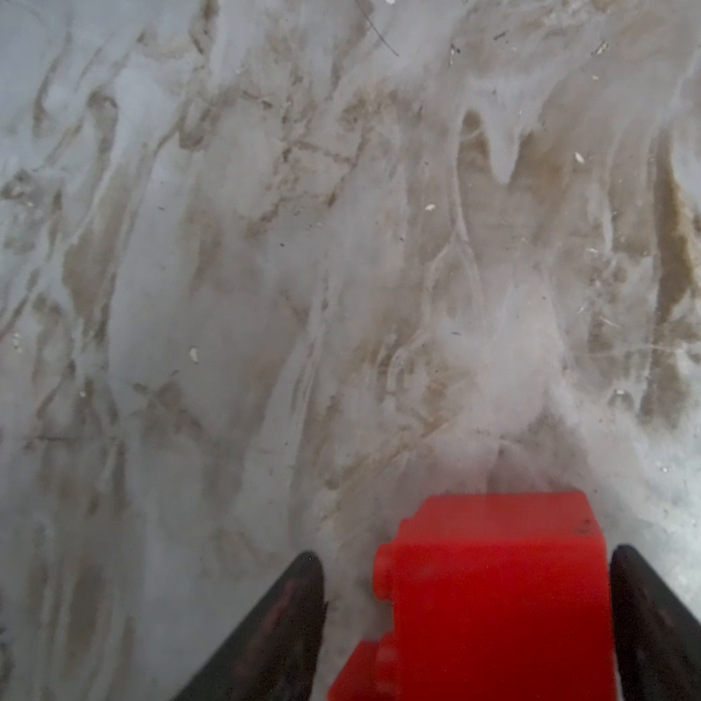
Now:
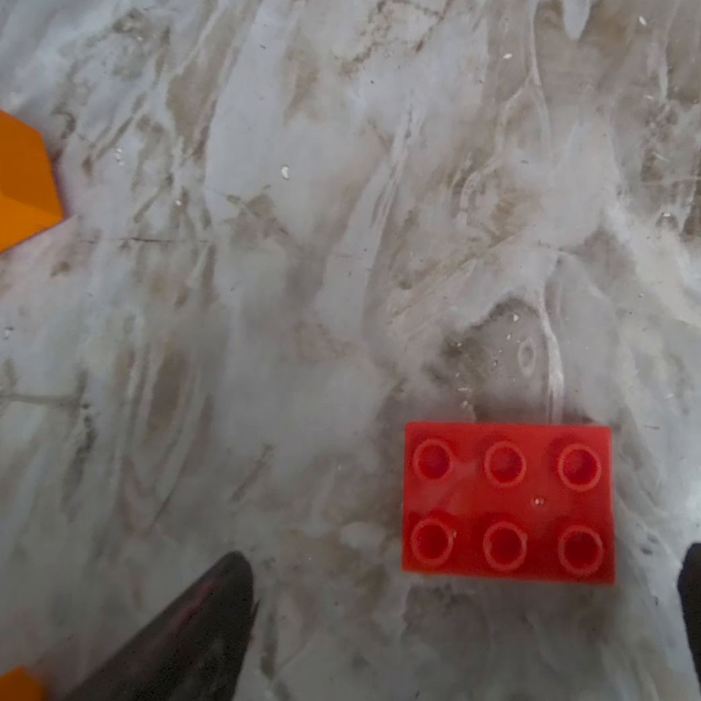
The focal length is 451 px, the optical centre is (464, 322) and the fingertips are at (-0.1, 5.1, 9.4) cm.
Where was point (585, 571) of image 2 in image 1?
out of view
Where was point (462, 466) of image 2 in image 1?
out of view
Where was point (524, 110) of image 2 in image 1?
[451, 272]
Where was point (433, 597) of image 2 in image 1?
out of view
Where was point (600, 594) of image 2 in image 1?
out of view
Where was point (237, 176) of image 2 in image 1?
[143, 361]
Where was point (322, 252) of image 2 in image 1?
[239, 447]
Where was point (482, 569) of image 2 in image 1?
out of view
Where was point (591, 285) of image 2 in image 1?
[539, 479]
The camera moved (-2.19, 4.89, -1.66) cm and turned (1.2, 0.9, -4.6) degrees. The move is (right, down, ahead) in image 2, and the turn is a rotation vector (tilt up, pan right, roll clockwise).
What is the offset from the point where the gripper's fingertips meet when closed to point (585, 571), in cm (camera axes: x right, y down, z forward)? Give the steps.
In image 1: out of view, so can't triangulate
Estimated depth: about 9.7 cm
Right of the camera: about 2.6 cm
Down from the camera: about 5.0 cm
From the fingertips = (right, down, depth) - fingertips = (2.6, 5.0, 9.7) - (-0.1, 5.1, 9.4) = (2.7, -0.1, 0.3) cm
If I closed now, would that point be between the fingertips? maybe
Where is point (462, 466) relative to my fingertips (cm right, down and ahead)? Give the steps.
In image 1: out of view, so can't triangulate
Estimated depth: about 10.5 cm
Right of the camera: about 0.0 cm
Down from the camera: about 3.1 cm
From the fingertips = (right, down, depth) - fingertips = (0.0, 3.1, 10.5) - (-0.1, 5.1, 9.4) = (0.1, -2.0, 1.1) cm
If I closed now, would that point be between the fingertips? no
